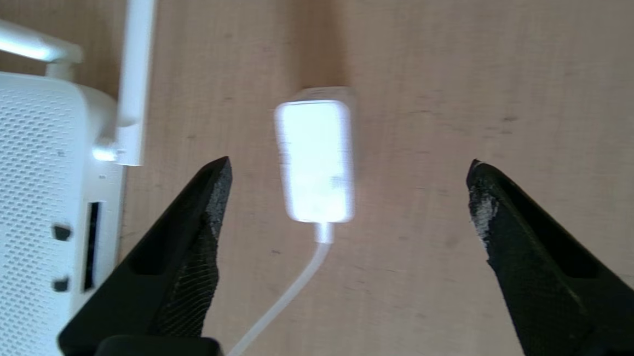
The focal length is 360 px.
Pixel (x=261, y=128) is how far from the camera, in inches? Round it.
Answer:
Looks like 8 inches.
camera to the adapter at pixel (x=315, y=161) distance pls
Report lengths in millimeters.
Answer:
Estimated at 150 millimeters.
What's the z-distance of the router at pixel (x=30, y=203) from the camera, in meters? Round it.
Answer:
Maybe 0.20 meters.
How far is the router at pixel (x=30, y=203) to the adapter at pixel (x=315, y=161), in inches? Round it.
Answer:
Close to 7 inches.
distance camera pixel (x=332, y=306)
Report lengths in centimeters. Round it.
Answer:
21 centimeters or so.
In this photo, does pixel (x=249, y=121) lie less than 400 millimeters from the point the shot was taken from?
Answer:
yep
